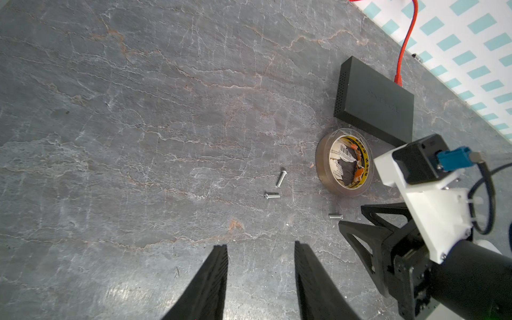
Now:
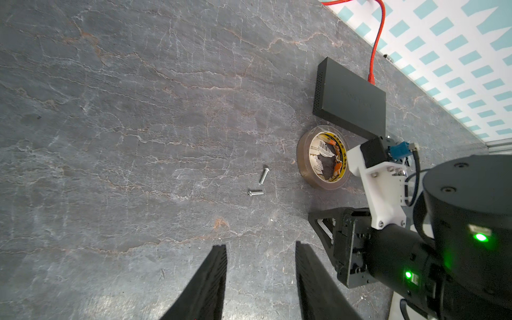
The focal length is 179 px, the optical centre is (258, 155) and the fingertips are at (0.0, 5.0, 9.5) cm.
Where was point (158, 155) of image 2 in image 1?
[177, 153]
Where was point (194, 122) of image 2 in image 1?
[213, 121]
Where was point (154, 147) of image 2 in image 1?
[173, 145]
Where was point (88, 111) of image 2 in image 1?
[112, 107]
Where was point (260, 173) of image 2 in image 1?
[278, 175]
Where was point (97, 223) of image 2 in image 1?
[117, 217]
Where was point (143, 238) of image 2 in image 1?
[160, 235]
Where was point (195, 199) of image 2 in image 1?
[212, 199]
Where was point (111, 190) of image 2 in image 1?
[131, 186]
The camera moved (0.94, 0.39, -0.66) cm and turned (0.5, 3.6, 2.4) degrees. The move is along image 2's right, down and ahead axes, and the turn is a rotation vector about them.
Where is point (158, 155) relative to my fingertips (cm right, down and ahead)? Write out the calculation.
In image 1: (177, 153)
Lens distortion: small
Corrected for the turn = (177, 153) rotated by (-0.5, -3.6, -2.4) degrees = (163, 158)
Shift in x = 163 - 158 = 5 px, too small to triangulate
Depth ≈ 21.4 cm
Right of the camera = (x - centre x) * depth / focal length = (158 - 258) * 21.4 / 179 = -12.0 cm
Down from the camera = (y - centre y) * depth / focal length = (155 - 155) * 21.4 / 179 = 0.0 cm
Offset = (right, down, depth) - fingertips = (-12.0, 0.0, 21.4) - (0.0, 5.0, 9.5) = (-12.0, -5.0, 11.9) cm
Between the fingers? no
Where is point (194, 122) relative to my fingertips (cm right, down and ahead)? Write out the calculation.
In image 1: (213, 121)
Lens distortion: small
Corrected for the turn = (213, 121) rotated by (-0.5, -3.6, -2.4) degrees = (200, 124)
Shift in x = 200 - 194 = 6 px, too small to triangulate
Depth ≈ 23.7 cm
Right of the camera ≈ -8.4 cm
Down from the camera ≈ -4.1 cm
Offset = (right, down, depth) - fingertips = (-8.4, -4.1, 23.7) - (0.0, 5.0, 9.5) = (-8.4, -9.1, 14.2) cm
Between the fingers? no
